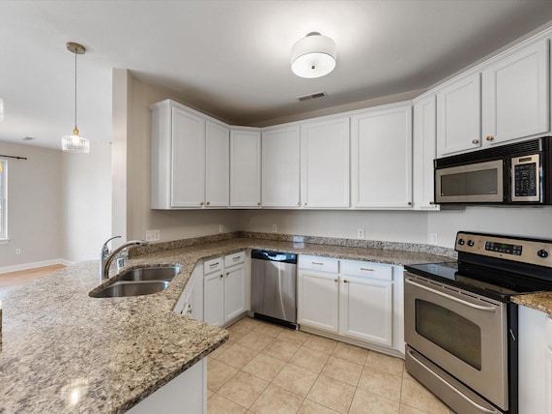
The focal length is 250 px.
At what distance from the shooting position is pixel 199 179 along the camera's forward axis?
2849mm

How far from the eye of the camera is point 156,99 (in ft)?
8.83

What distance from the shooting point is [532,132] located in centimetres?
162

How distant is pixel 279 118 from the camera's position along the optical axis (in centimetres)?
367

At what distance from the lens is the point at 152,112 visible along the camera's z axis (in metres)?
2.62

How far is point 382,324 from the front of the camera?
2.35m

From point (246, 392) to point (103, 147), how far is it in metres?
5.38

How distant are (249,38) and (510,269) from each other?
2.55 m

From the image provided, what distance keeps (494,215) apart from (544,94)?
96cm

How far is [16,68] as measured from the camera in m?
2.35

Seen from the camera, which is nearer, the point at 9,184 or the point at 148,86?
the point at 148,86

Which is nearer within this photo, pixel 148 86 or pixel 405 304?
pixel 405 304

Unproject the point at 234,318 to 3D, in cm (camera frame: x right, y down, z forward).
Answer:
(-48, 130, 293)

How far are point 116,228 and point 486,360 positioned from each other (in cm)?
300

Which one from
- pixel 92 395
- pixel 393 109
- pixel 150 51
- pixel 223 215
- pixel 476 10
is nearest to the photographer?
pixel 92 395

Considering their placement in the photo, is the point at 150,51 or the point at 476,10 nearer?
the point at 476,10

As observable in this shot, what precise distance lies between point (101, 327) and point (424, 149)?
270 cm

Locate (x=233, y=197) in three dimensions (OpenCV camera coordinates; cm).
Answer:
(-56, -12, 330)

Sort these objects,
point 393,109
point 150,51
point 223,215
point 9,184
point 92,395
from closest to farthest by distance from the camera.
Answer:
point 92,395 → point 150,51 → point 393,109 → point 223,215 → point 9,184

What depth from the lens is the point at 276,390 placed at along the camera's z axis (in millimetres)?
1922

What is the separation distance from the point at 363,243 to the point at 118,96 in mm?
2993

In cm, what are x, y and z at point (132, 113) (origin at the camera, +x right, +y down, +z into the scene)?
(-140, -91, 245)

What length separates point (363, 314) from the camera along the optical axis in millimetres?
2446
